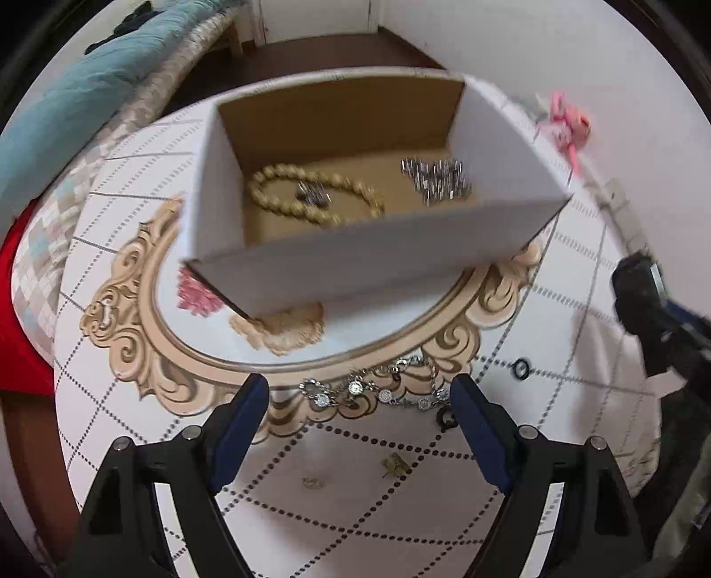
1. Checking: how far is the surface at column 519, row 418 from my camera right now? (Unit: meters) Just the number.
0.131
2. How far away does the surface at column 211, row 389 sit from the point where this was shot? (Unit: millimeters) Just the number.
131
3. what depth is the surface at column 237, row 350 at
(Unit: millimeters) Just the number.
138
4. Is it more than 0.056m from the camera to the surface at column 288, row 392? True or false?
True
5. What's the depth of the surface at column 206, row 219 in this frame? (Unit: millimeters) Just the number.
97
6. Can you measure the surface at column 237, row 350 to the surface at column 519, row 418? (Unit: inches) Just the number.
6.6
